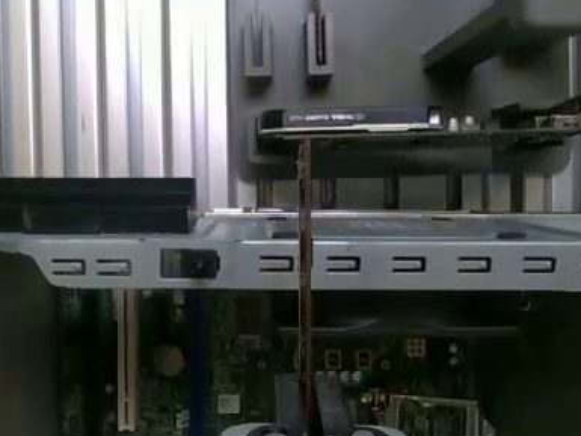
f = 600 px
farther of the spot at pixel x=580, y=107 and the spot at pixel x=394, y=255	spot at pixel x=580, y=107
real distance the spot at pixel x=171, y=316 to the spot at pixel x=196, y=402 (inches)	2.2
the spot at pixel x=222, y=92 depth from viewpoint (inches)	14.1
distance from the spot at pixel x=221, y=11 to the spot at pixel x=580, y=107 (inches)	8.1
3D dist the spot at pixel x=394, y=255 to the spot at pixel x=399, y=417 (inches)	7.8
the spot at pixel x=196, y=402 depth value (inches)	14.1
depth reading for the spot at pixel x=171, y=316 (inches)	13.9
the spot at pixel x=221, y=11 distance to camera (inches)	14.0
